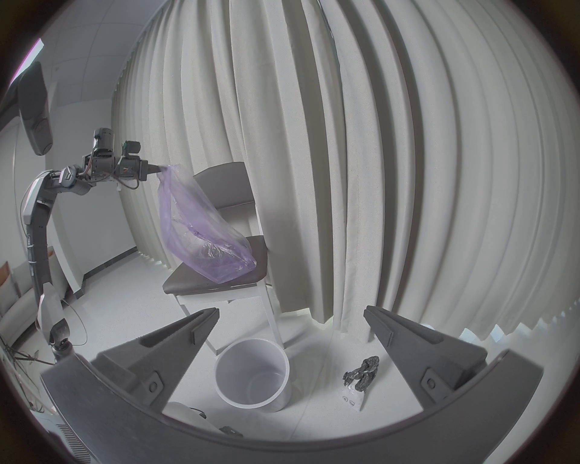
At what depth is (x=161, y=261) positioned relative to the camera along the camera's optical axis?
5.219ft

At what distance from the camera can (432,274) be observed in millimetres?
400

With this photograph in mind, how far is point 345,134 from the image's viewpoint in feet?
1.209

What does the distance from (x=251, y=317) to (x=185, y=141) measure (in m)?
1.083

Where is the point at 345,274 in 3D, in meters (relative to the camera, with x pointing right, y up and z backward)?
(0.191, -0.144, -0.515)

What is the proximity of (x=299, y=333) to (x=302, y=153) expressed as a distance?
2.538 feet

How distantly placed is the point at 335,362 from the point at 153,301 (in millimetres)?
1374

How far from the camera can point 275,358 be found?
0.450 m

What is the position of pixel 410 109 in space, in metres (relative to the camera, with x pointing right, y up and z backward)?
(0.300, 0.307, -0.263)

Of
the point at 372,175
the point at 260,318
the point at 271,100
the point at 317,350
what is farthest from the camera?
the point at 260,318

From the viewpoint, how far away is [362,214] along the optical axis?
41.0cm

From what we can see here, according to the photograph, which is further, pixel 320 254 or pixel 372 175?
pixel 320 254

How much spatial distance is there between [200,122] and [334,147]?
72.0 centimetres

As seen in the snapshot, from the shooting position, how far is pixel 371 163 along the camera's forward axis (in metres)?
0.328

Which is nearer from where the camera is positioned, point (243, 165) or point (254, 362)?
point (254, 362)

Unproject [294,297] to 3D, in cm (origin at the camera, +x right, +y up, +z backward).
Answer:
(1.9, -32.7, -76.1)

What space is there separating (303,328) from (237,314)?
40.4 cm

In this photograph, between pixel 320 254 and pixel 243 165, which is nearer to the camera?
pixel 320 254

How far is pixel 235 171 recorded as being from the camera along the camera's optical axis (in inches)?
26.80

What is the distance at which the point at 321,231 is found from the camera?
516 millimetres

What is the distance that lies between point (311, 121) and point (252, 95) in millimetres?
254

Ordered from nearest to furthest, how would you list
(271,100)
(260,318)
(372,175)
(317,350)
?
(372,175), (271,100), (317,350), (260,318)

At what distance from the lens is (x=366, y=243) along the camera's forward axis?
424mm
